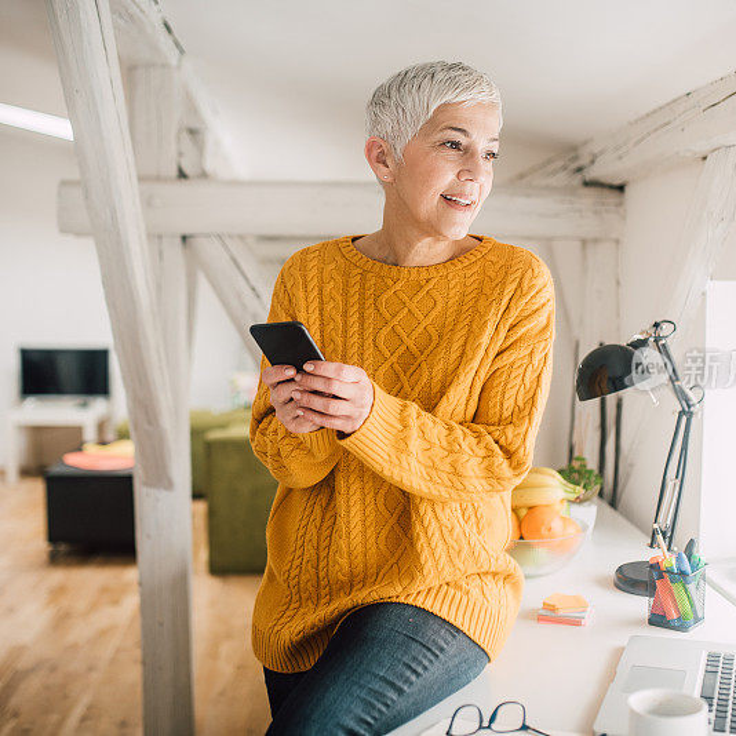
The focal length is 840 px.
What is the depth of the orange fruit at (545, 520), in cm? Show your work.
Endpoints: (519, 524), (565, 524)
Physical size ≈ 9.6 cm
Size in the image = 565 - 519 = 46 px
Distance from the camera = focal length * physical size / size in the image = 840 * 9.6 / 46 = 175.3 cm
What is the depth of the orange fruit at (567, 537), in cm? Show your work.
Endpoints: (568, 516), (568, 552)
Physical size ≈ 7.5 cm
Size in the image = 552 - 516 = 36 px
Distance from the camera = focal length * physical size / size in the image = 840 * 7.5 / 36 = 175.0 cm
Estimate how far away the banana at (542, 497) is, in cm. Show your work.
Endpoints: (511, 498), (566, 495)
Physical size ≈ 11.8 cm
Size in the image = sqrt((566 - 511)^2 + (498 - 495)^2) = 55 px
Distance from the camera = focal length * physical size / size in the image = 840 * 11.8 / 55 = 180.2 cm
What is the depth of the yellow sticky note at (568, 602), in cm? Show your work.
Endpoints: (542, 603), (588, 603)
Physical size ≈ 8.6 cm
Size in the image = 588 - 542 = 46 px
Distance from the camera = focal length * physical size / size in the image = 840 * 8.6 / 46 = 157.0 cm
